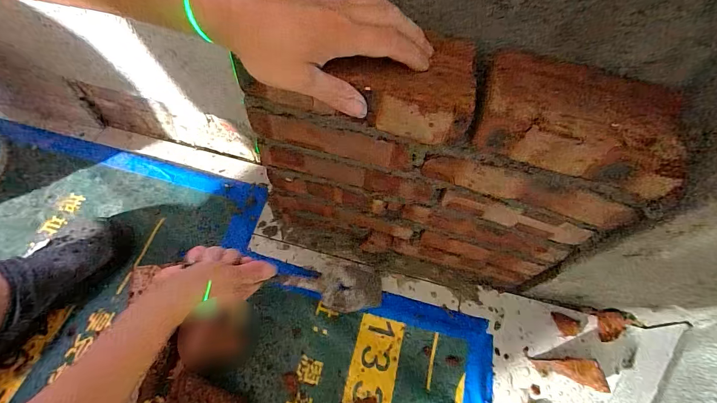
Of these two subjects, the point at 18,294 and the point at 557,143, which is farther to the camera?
the point at 18,294

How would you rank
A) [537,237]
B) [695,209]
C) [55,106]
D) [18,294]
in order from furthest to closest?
[55,106], [18,294], [537,237], [695,209]

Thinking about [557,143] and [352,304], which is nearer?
[557,143]

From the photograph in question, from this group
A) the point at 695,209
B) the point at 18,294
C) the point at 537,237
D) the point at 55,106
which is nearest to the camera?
the point at 695,209

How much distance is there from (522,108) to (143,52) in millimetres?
498

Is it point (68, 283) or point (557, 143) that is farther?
point (68, 283)

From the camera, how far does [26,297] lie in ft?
1.51

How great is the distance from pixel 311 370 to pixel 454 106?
16.14 inches

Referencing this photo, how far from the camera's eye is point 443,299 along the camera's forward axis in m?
0.54

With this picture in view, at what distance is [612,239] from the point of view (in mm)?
345

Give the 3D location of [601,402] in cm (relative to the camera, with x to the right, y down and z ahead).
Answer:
(34.4, 28.5, 47.1)

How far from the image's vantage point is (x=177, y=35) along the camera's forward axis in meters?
0.42

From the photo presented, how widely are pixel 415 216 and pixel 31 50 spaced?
65.8 cm

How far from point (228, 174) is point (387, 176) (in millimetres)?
388

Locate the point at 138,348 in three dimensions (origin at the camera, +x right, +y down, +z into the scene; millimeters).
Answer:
(-219, 147, 332)

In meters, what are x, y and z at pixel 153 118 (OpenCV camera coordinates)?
(-0.392, -0.159, 0.636)

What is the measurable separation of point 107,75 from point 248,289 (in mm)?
427

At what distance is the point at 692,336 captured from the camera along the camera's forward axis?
1.456 ft

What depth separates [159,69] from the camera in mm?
491

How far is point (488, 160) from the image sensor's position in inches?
12.57

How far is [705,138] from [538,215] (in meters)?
0.14

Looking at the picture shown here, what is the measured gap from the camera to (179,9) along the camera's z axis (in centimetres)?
23.5

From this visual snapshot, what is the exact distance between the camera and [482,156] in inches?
12.48
